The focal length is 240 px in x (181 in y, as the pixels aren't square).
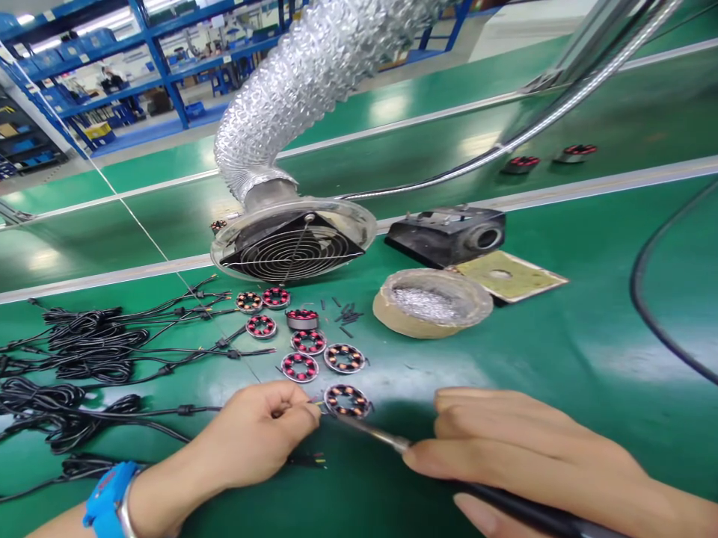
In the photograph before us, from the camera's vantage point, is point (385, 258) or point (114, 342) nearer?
point (114, 342)

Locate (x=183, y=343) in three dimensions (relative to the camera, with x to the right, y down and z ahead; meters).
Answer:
(-0.203, 0.132, 0.249)

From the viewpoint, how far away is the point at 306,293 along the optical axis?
33.9cm

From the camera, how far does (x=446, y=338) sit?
1.084 feet

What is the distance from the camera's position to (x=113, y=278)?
29.5 centimetres

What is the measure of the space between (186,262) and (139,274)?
0.312 feet

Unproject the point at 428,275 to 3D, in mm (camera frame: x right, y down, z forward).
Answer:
(64, 9, 330)

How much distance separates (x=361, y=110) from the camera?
5.781 meters

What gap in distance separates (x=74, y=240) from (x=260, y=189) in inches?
27.31

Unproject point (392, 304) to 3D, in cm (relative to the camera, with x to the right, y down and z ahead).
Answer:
(2.9, 4.7, 28.8)

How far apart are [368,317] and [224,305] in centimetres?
18.1

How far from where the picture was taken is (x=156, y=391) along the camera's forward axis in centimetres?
23.4

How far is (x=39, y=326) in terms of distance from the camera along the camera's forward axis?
20.2 cm

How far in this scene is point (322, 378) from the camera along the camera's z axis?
0.270 meters

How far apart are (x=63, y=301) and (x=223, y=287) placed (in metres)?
0.317

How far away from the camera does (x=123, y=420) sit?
16.9 cm

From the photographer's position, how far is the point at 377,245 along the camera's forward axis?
420 millimetres

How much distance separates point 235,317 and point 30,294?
43.9 centimetres

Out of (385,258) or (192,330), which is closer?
(192,330)

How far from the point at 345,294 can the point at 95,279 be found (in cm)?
44.5
